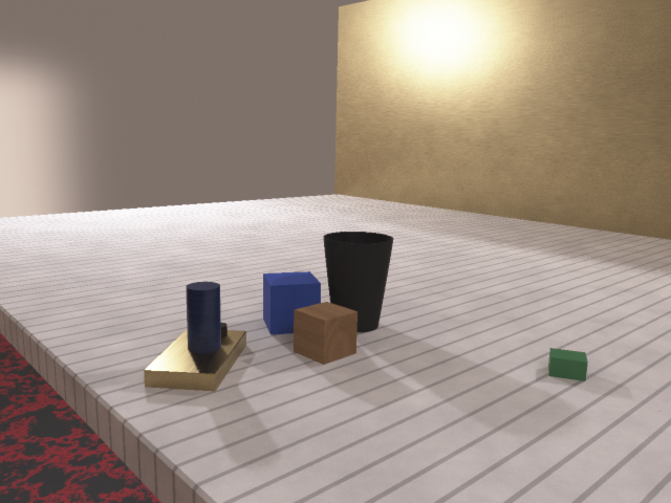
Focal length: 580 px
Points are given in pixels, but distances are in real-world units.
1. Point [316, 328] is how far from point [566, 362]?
18.1cm
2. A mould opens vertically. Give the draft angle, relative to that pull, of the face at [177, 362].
90°
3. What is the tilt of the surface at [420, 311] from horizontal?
0°
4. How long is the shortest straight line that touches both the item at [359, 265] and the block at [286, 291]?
0.9cm
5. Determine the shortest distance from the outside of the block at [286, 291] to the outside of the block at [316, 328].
2.5cm
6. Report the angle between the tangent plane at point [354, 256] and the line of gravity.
7°
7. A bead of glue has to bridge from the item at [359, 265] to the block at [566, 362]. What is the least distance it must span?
14.2cm
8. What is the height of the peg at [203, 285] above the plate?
4.7cm
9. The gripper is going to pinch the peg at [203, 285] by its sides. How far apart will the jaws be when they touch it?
2.4cm
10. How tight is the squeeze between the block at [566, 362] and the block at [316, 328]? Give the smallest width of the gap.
14.2cm
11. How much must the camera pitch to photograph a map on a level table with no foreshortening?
78°
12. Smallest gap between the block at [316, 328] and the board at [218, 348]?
4.0cm
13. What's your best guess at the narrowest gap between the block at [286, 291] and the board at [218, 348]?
3.0cm
